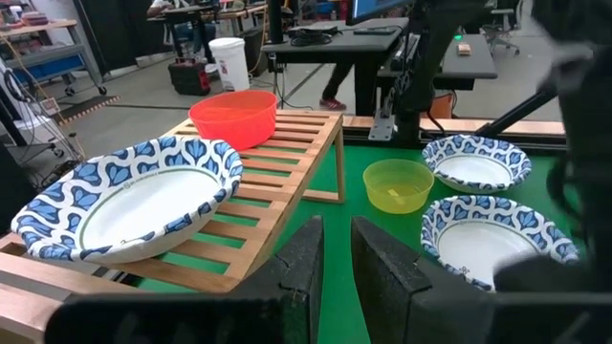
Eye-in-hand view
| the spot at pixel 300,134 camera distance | 0.42 m. |
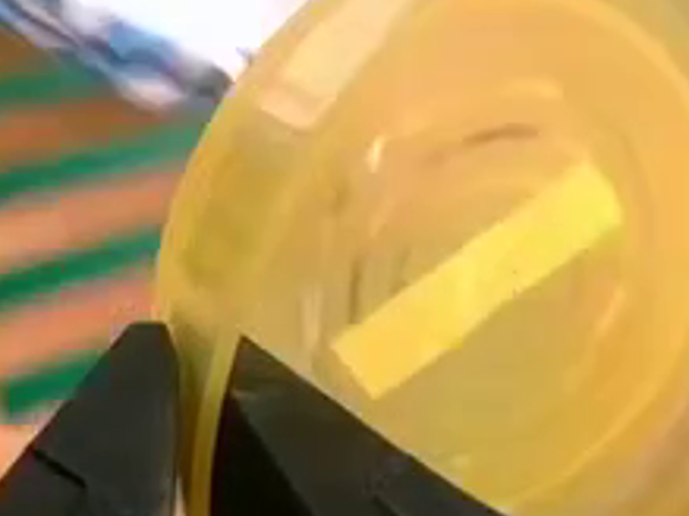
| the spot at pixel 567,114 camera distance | 0.15 m. |
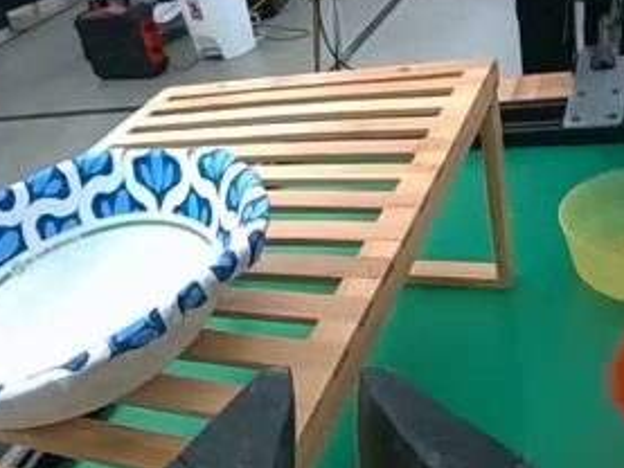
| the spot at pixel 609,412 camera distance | 0.42 m. |
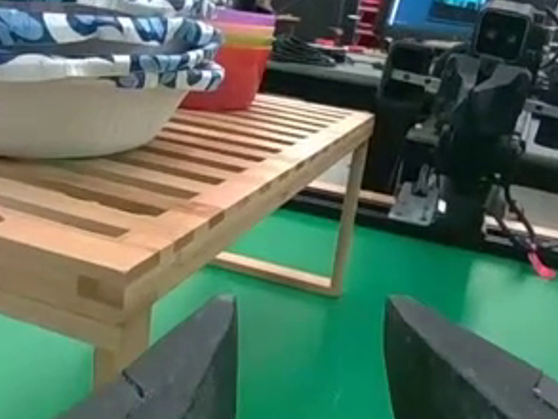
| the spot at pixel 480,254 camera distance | 0.73 m. |
